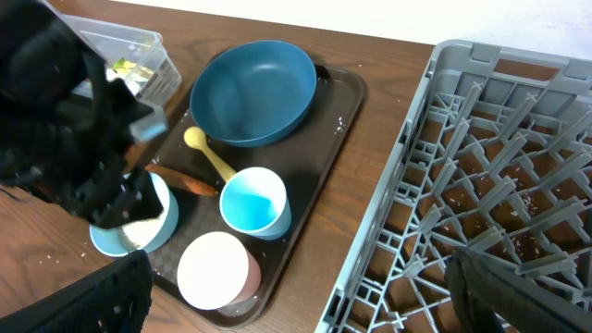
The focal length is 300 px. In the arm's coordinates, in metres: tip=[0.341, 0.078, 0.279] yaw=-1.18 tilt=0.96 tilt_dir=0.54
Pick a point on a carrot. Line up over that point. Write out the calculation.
Carrot: at (179, 180)
Spot straight below the gripper: (341, 313)
Gap right in the picture ≈ -0.231 m
Gap up in the picture ≈ 0.183 m
Picture right, in the arm's axes = (cos(yaw), sin(yaw)) = (cos(-1.18), sin(-1.18)) = (0.381, -0.925)
Picture up, in the arm's axes = (-sin(yaw), cos(yaw)) = (0.925, 0.381)
Move = gap right * picture right + gap up * picture up = -0.231 * (0.381, -0.925) + 0.183 * (0.925, 0.381) = (0.081, 0.283) m
Target = tip + move = (0.341, 0.078) + (0.081, 0.283) = (0.422, 0.361) m
Distance to move = sqrt(0.081^2 + 0.283^2) = 0.294 m
Lined up before the move (within 0.02 m)? 0.294 >= 0.02, so no
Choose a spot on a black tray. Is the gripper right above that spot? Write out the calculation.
Black tray: at (301, 156)
Spot straight below the gripper: (341, 313)
Gap right in the picture ≈ -0.049 m
Gap up in the picture ≈ 0.213 m
Picture right, in the arm's axes = (cos(yaw), sin(yaw)) = (cos(-1.18), sin(-1.18)) = (0.381, -0.925)
Picture up, in the arm's axes = (-sin(yaw), cos(yaw)) = (0.925, 0.381)
Move = gap right * picture right + gap up * picture up = -0.049 * (0.381, -0.925) + 0.213 * (0.925, 0.381) = (0.178, 0.126) m
Target = tip + move = (0.341, 0.078) + (0.178, 0.126) = (0.519, 0.204) m
Distance to move = sqrt(0.178^2 + 0.126^2) = 0.218 m
Lined up (within 0.02 m)? 0.218 >= 0.02, so no
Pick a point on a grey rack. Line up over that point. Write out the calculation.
Grey rack: at (484, 189)
Spot straight below the gripper: (341, 313)
Gap right in the picture ≈ 0.178 m
Gap up in the picture ≈ 0.138 m
Picture right, in the arm's axes = (cos(yaw), sin(yaw)) = (cos(-1.18), sin(-1.18)) = (0.381, -0.925)
Picture up, in the arm's axes = (-sin(yaw), cos(yaw)) = (0.925, 0.381)
Move = gap right * picture right + gap up * picture up = 0.178 * (0.381, -0.925) + 0.138 * (0.925, 0.381) = (0.195, -0.112) m
Target = tip + move = (0.341, 0.078) + (0.195, -0.112) = (0.536, -0.034) m
Distance to move = sqrt(0.195^2 + (-0.112)^2) = 0.225 m
Lined up before the move (within 0.02 m)? 0.225 >= 0.02, so no
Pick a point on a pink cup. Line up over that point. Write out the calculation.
Pink cup: at (218, 272)
Spot straight below the gripper: (341, 313)
Gap right in the picture ≈ -0.122 m
Gap up in the picture ≈ 0.038 m
Picture right, in the arm's axes = (cos(yaw), sin(yaw)) = (cos(-1.18), sin(-1.18)) = (0.381, -0.925)
Picture up, in the arm's axes = (-sin(yaw), cos(yaw)) = (0.925, 0.381)
Move = gap right * picture right + gap up * picture up = -0.122 * (0.381, -0.925) + 0.038 * (0.925, 0.381) = (-0.011, 0.127) m
Target = tip + move = (0.341, 0.078) + (-0.011, 0.127) = (0.330, 0.205) m
Distance to move = sqrt((-0.011)^2 + 0.127^2) = 0.127 m
Lined up before the move (within 0.02 m)? 0.127 >= 0.02, so no
